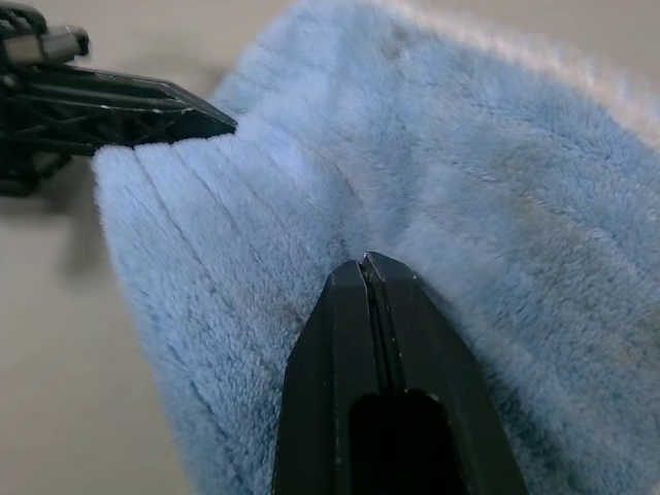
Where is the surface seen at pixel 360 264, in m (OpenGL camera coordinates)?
(0.008, -0.004, -0.091)

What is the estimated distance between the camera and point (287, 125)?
128 millimetres

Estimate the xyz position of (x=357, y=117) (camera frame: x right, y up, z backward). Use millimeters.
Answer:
(9, 37, -117)

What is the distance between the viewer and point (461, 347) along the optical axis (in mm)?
67

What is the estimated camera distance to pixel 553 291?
3.03 inches

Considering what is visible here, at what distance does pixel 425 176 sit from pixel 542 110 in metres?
0.029

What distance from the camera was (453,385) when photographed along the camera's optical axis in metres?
0.060

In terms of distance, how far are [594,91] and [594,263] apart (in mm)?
39

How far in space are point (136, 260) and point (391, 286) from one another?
5.5 cm

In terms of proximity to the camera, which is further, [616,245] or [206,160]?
[206,160]

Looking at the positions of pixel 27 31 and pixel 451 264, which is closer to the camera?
pixel 451 264

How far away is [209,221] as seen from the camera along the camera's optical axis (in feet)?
0.317

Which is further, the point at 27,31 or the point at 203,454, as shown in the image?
the point at 27,31

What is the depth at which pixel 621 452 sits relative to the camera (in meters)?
0.065

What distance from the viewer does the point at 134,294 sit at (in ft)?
0.273

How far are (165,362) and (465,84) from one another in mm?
93

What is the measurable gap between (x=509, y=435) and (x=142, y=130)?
5.33 inches

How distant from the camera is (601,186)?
0.267 ft

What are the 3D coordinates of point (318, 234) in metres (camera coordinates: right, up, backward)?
(-0.002, 0.003, -0.100)

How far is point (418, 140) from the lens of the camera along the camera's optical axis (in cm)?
10.4

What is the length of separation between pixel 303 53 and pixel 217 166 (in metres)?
0.058
